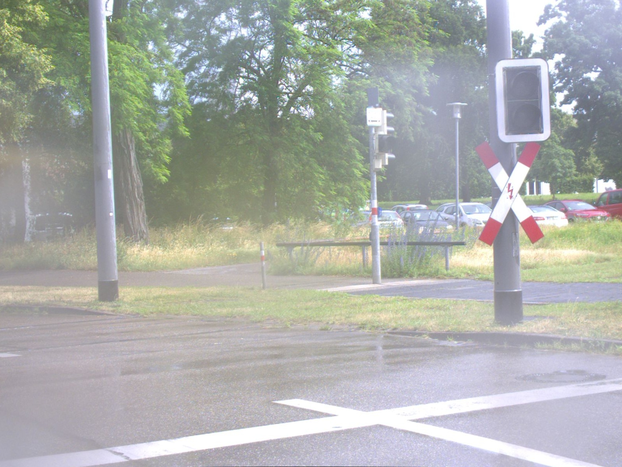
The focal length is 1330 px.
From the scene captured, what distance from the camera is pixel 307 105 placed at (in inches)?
1678

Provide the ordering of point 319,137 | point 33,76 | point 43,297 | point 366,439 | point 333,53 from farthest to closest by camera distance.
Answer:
point 319,137 → point 333,53 → point 33,76 → point 43,297 → point 366,439

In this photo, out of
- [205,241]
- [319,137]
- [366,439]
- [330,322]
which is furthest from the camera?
[319,137]

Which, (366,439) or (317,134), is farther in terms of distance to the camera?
(317,134)

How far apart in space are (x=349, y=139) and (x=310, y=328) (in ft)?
90.0

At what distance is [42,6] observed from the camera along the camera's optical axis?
27.5 metres

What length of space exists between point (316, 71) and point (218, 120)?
5.10m

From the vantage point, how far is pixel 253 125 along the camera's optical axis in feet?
150

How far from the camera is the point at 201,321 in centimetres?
1939

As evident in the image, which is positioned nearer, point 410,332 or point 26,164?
point 410,332

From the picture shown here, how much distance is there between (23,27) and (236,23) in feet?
62.7

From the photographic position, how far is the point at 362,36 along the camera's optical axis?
4395cm

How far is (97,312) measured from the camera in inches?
840

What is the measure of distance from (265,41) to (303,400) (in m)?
34.7

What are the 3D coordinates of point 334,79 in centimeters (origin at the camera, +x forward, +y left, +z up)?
(4069, -71, 467)

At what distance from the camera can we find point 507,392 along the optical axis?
35.8 ft

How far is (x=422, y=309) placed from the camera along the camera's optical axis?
19.6 meters

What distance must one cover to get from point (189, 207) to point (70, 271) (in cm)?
1390

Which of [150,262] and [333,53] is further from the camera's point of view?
[333,53]

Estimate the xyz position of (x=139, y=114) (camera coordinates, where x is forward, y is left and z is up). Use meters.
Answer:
(31.89, 4.11, 2.82)

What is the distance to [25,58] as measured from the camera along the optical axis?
2695 centimetres

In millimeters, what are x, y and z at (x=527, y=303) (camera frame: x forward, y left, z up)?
(20935, -3398, -1086)

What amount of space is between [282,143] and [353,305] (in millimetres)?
24171
